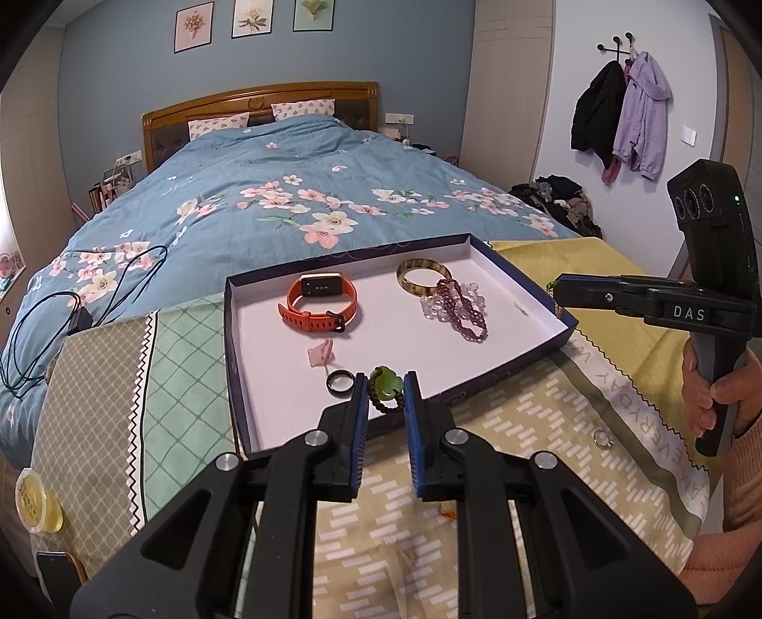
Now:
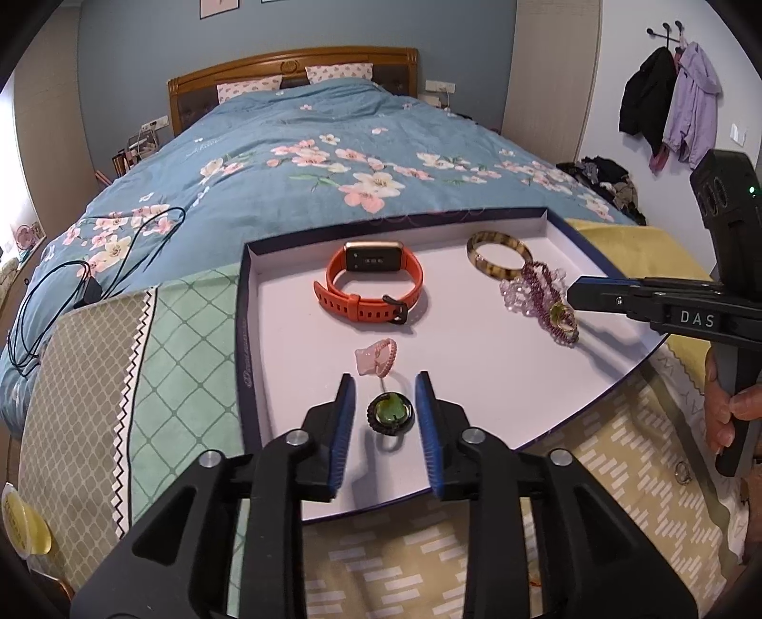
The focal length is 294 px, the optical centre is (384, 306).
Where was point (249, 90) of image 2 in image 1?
[218, 127]
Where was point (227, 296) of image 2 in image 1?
[214, 318]
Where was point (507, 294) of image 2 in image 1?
[426, 306]
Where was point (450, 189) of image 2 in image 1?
[397, 222]
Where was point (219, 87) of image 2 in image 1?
[190, 123]
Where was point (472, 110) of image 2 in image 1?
[430, 139]
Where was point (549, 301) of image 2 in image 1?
[460, 308]
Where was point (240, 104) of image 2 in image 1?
[210, 142]
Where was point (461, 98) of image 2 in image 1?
[420, 128]
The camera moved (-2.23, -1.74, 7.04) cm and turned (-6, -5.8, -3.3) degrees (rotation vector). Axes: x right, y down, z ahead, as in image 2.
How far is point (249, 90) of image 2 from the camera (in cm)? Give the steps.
Same point in image 1: (218, 127)
Lens distortion: too large to triangulate
Estimated depth ≈ 130.6 cm
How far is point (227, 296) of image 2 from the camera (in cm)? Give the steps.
Same point in image 1: (214, 318)
Lens distortion: too large to triangulate
Estimated depth ≈ 19.8 cm
